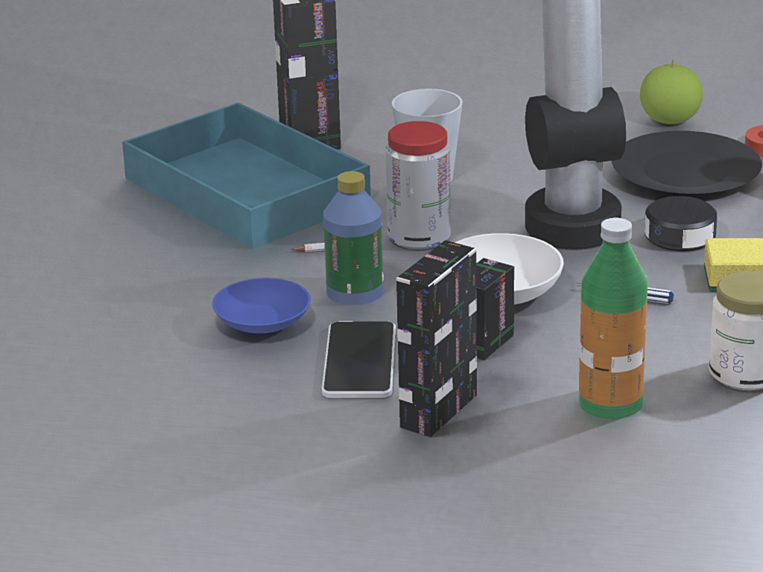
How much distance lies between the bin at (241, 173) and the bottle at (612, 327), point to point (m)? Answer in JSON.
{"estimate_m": 0.74}
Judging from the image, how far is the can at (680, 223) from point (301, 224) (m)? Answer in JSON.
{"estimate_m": 0.46}
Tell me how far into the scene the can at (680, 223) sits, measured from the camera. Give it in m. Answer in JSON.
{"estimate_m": 2.39}
